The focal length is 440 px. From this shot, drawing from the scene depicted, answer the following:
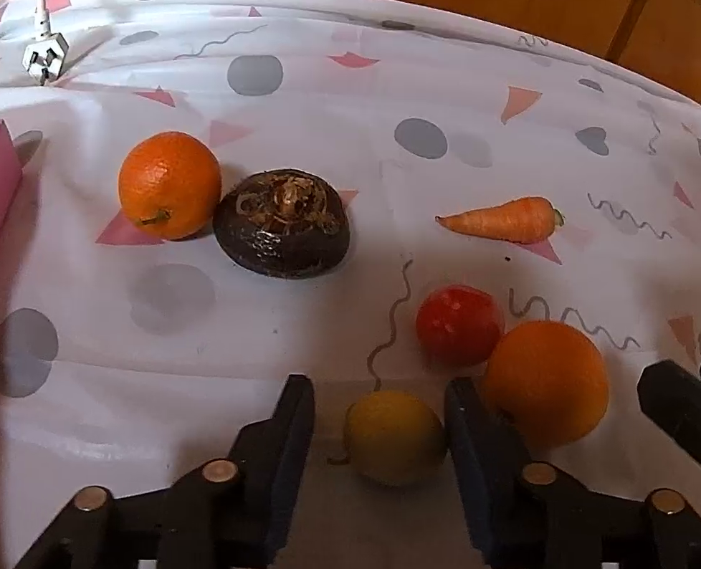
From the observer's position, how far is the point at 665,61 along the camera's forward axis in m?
0.366

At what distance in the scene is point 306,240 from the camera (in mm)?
146

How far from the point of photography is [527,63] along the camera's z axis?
0.332m

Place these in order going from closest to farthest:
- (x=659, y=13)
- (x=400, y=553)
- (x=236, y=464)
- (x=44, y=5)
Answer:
(x=236, y=464) < (x=400, y=553) < (x=44, y=5) < (x=659, y=13)

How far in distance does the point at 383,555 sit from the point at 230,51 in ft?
0.931

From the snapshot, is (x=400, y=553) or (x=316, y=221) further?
(x=316, y=221)

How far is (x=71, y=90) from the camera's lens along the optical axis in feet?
0.604

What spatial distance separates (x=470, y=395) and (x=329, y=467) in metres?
0.044

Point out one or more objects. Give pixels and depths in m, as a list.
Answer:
- rough tan crown [290, 202]: 0.144 m
- patterned tablecloth [310, 102]: 0.227 m
- carrot [501, 218]: 0.186 m
- red tomato [458, 324]: 0.135 m
- orange [170, 185]: 0.135 m

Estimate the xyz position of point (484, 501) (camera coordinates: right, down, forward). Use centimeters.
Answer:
(2.5, 4.1, 7.3)

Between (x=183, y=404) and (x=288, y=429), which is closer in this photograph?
(x=288, y=429)

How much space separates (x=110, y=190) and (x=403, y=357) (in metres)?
0.133

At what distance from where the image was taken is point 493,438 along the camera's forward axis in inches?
3.47

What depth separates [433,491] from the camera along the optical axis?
4.53 inches

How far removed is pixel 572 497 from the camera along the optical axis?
67mm

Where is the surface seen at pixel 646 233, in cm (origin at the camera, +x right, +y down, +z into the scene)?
(17.9, -3.0, 22.2)

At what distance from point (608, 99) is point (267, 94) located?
0.311 metres

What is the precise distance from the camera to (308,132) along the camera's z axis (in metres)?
0.213
